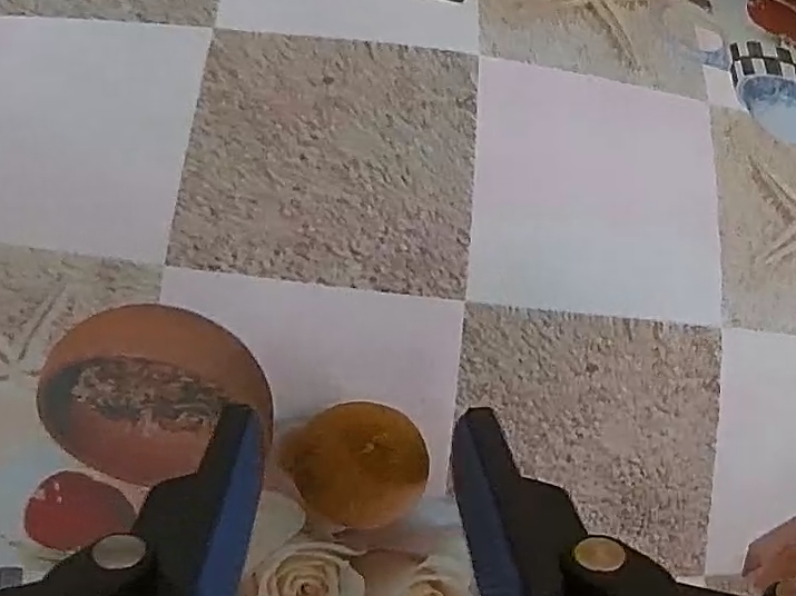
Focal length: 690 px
**Question:** Compute the depth of the brown fruit seen at [360, 462] in camera coordinates. Use cm. No need to be exact.
**Answer:** 12

